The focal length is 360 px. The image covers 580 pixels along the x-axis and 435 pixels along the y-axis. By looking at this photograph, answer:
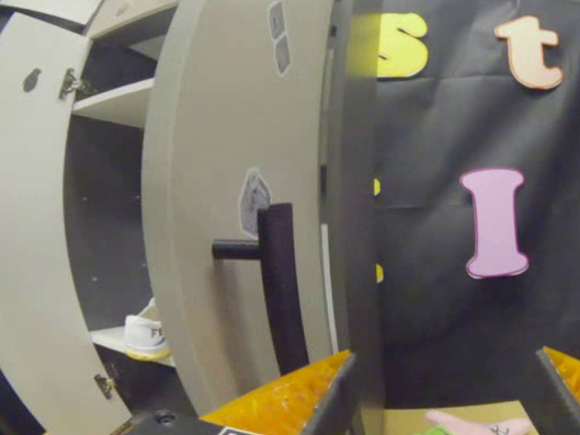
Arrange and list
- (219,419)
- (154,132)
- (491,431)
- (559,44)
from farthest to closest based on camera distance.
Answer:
(559,44) > (491,431) > (154,132) > (219,419)

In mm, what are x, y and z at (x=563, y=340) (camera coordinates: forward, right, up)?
(649, 672, -383)

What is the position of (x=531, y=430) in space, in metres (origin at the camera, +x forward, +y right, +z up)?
(0.484, 0.448, -0.538)

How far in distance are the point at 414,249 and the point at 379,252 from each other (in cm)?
8.9

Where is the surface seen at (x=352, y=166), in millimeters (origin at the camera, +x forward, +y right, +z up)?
(422, 75, 71)

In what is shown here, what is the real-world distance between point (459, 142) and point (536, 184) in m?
0.228

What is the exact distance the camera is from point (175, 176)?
0.483 feet

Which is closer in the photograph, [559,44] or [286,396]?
[286,396]

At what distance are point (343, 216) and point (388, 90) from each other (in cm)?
59.7

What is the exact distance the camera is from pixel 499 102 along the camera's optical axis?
71.6cm

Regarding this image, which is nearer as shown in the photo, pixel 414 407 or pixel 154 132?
pixel 154 132

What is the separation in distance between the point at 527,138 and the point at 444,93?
0.255 meters

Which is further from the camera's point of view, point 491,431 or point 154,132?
point 491,431

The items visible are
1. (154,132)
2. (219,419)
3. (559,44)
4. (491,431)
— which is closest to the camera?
(219,419)

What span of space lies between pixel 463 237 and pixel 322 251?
0.547 metres

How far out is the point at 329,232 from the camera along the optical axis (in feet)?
1.192

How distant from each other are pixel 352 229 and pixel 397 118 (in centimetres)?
52.4

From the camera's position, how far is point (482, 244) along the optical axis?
0.743 meters

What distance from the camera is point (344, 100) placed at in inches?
14.38

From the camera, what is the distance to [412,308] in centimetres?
81.4

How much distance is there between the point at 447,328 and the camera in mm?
780

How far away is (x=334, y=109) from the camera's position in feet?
1.171

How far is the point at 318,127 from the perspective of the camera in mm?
353
